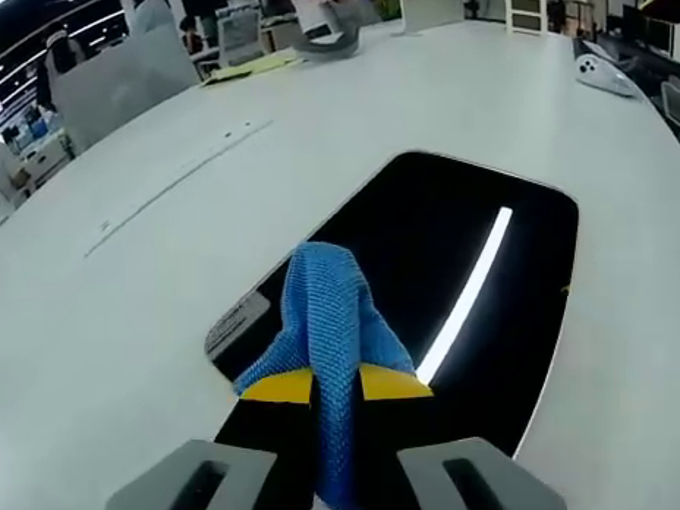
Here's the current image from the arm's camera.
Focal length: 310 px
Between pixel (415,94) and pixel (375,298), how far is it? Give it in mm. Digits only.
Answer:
333
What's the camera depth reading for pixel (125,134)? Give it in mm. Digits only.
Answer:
575
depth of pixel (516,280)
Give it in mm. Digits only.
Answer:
151
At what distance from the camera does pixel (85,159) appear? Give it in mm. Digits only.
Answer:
532
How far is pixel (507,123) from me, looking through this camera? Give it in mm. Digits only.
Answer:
283
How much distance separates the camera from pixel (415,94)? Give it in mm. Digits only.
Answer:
375
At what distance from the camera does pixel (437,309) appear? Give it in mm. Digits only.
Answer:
149
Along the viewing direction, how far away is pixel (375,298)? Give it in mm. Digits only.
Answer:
161
